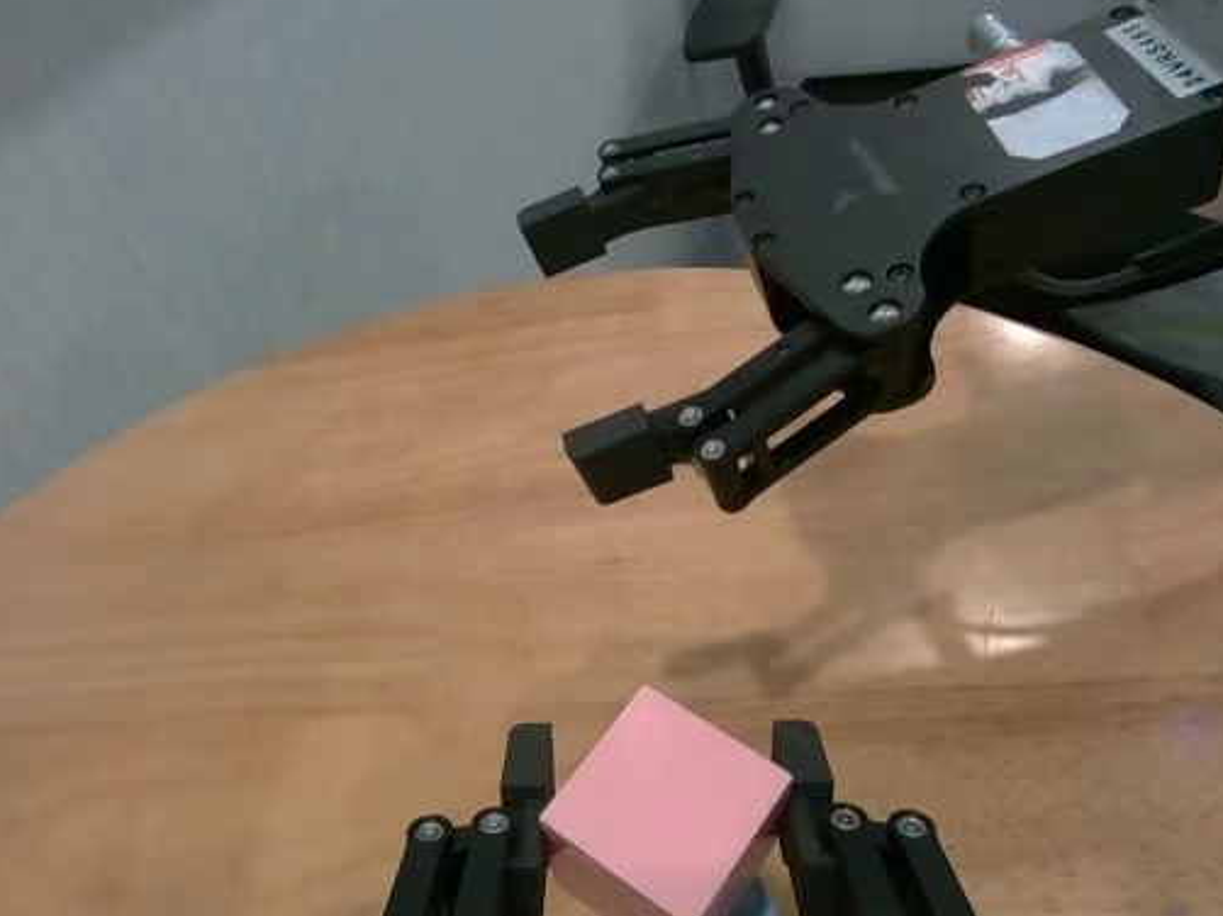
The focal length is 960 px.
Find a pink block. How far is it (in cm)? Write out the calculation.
Pixel: (659, 827)
Opposite edges: (601, 913), (724, 734)
Size in the image = sqrt((724 - 601)**2 + (913 - 734)**2) = 217 px
Physical size ~ 3.7 cm
Distance from the camera = focal length * physical size / size in the image = 960 * 3.7 / 217 = 16.4 cm
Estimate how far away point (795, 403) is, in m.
0.18
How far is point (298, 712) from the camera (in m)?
0.31
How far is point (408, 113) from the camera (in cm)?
71.4
